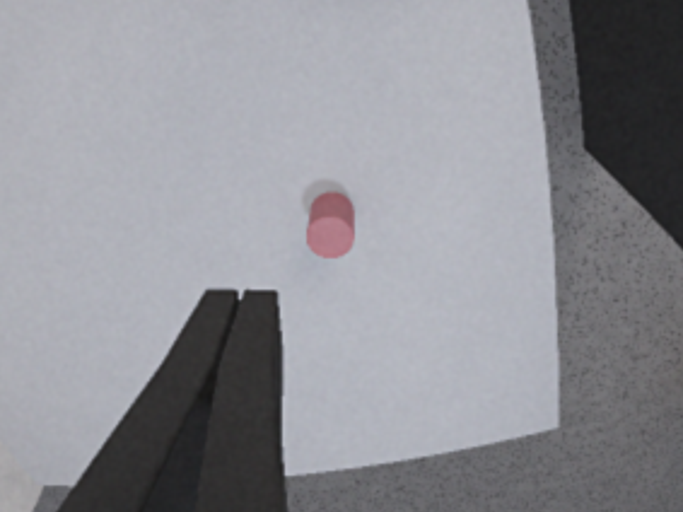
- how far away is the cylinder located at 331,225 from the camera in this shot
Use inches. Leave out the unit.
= 16.6
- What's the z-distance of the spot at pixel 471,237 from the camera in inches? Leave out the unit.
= 18.7
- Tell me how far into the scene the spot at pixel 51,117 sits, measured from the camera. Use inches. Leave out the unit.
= 16.7
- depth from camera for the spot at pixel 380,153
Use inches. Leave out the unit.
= 17.2
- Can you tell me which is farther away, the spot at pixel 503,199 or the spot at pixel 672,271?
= spot at pixel 672,271
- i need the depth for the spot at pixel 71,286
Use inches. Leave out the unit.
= 20.2
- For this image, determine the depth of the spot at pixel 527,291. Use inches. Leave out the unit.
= 19.8
